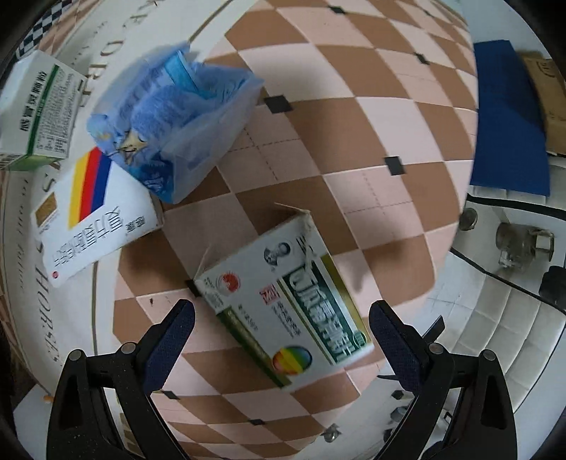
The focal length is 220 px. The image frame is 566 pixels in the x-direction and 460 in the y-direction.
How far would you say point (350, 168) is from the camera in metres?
0.12

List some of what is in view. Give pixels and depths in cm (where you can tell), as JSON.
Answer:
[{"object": "crumpled blue bag", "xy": [170, 121], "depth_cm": 8.9}, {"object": "green-and-white carton", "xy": [290, 304], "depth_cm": 11.3}, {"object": "white striped box", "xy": [92, 216]}]

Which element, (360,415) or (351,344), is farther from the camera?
(360,415)

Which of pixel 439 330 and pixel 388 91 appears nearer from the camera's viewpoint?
pixel 388 91

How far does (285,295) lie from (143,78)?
153mm

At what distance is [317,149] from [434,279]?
0.448 feet

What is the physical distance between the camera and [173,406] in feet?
0.49

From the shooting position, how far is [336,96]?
115 mm

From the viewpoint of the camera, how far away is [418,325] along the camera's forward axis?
543 mm

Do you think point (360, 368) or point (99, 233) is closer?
point (99, 233)

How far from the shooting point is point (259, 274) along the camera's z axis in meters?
0.11

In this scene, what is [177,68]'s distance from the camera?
0.09 meters

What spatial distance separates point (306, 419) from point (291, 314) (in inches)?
5.87

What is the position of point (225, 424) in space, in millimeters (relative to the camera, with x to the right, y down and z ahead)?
(-57, 187, 158)

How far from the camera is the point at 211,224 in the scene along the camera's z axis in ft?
0.41

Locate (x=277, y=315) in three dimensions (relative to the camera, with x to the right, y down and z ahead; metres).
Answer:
(-0.002, 0.041, 0.113)

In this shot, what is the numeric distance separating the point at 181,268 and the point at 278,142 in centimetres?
9.8

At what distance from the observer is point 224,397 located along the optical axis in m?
0.15
